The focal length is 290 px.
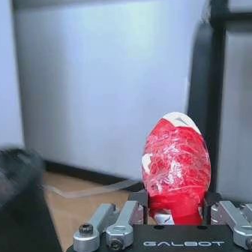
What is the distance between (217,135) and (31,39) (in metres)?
0.880

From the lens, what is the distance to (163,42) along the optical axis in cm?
93.7

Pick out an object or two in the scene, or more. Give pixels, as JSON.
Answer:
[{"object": "crumpled red-and-white wrapper", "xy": [177, 162]}]

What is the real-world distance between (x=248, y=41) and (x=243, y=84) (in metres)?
0.120

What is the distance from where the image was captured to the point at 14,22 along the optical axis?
1282 millimetres

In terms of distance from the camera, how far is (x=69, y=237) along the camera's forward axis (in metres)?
0.860

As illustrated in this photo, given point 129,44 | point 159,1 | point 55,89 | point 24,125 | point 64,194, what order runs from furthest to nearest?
point 24,125, point 55,89, point 64,194, point 129,44, point 159,1

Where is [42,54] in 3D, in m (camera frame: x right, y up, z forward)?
(-0.335, 0.290, 1.236)

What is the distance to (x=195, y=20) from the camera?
86.4 cm

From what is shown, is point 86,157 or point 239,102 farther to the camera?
point 86,157

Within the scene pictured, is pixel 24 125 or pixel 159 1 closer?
pixel 159 1

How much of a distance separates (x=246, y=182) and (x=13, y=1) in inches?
44.95

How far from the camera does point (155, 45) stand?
0.954 m

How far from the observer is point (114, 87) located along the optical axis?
3.524 ft

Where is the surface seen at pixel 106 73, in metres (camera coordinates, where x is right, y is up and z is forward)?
(-0.066, 0.191, 1.079)

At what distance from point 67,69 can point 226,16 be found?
2.515 ft

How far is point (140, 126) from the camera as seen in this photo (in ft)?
3.430

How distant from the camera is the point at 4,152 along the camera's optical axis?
0.470m
